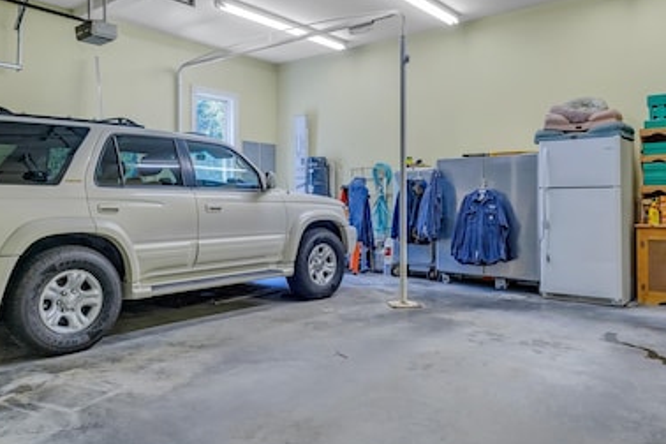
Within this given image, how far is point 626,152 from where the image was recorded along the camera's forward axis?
578 cm

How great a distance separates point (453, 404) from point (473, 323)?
78.5 inches

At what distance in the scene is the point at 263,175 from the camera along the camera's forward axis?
503 centimetres

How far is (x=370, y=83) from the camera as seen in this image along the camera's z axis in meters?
8.48

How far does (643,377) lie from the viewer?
331cm

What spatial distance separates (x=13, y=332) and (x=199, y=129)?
550cm

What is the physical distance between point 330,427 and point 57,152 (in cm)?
276

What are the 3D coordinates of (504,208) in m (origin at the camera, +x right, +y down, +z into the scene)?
(2.16, -0.18, 6.55)

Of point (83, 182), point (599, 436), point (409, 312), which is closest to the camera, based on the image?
point (599, 436)

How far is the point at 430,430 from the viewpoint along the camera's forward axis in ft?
8.24

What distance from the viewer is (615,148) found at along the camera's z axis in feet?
18.2

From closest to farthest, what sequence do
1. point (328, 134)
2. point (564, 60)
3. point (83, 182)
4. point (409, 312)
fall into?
point (83, 182)
point (409, 312)
point (564, 60)
point (328, 134)

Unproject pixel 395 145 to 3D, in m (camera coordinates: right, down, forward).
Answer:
(1.00, -1.26, 8.27)

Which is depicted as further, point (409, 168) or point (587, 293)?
point (409, 168)

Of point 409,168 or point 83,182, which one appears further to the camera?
point 409,168

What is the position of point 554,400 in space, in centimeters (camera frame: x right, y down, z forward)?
(121, 97, 291)

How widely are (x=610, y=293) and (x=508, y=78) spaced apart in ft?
10.5

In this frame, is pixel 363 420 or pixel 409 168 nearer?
pixel 363 420

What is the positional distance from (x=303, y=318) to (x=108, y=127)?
2394 mm

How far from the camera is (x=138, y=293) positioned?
4014mm

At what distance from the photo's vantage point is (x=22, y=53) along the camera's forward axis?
20.1 ft

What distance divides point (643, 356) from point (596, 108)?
10.5 feet

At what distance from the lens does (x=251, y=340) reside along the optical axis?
13.3ft
